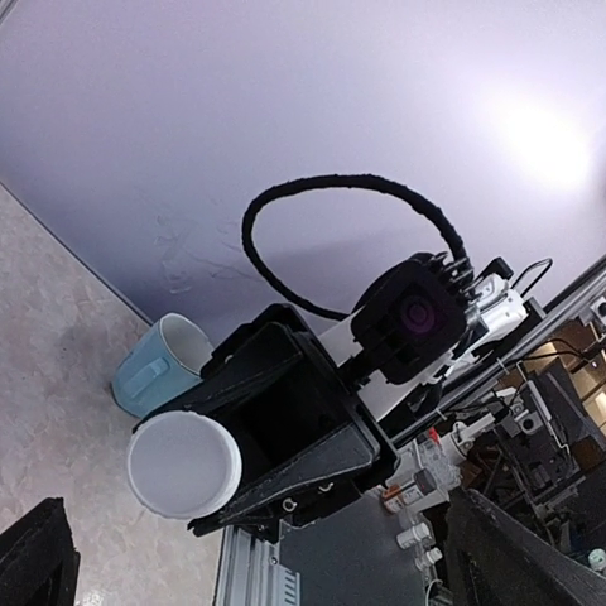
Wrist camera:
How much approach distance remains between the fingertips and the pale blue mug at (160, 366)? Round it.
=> 31 centimeters
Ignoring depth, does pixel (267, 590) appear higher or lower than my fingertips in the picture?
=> lower
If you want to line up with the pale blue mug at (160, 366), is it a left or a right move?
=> left
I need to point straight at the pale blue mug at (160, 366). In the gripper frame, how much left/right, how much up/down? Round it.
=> left by 9 centimeters, down by 17 centimeters
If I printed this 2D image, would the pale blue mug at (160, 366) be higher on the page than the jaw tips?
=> yes
